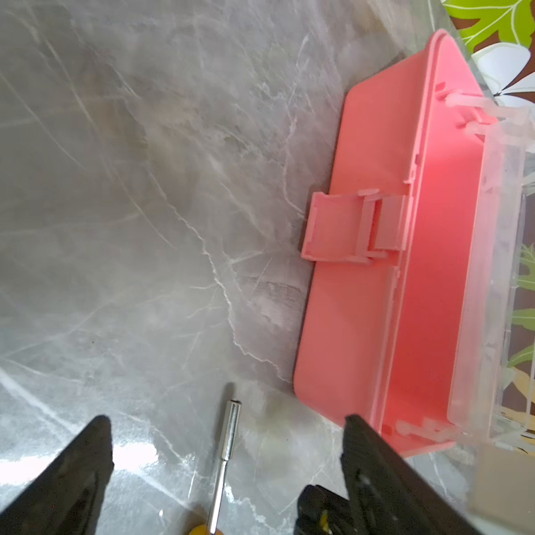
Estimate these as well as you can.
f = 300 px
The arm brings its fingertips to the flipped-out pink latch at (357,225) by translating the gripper 9.2 centimeters right, 1.8 centimeters up and 13.2 centimeters forward.
